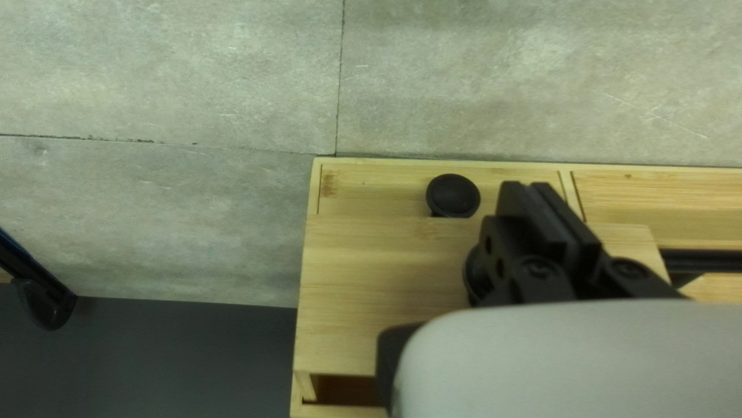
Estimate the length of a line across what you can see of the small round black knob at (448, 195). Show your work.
True size ≈ 3.1 cm
Edge pixels: (426, 195), (480, 195)
Size in the image = 480 − 426 = 54 px
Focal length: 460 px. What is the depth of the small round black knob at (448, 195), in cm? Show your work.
Depth = focal length × true size ÷ size in the image = 460 × 3.1 ÷ 54 = 26.4 cm
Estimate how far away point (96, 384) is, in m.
0.545
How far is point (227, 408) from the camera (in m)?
0.535
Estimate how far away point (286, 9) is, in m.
0.223
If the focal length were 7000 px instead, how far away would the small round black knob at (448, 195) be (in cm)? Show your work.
Depth = focal length × true size ÷ size in the image = 7000 × 3.1 ÷ 54 = 401.9 cm
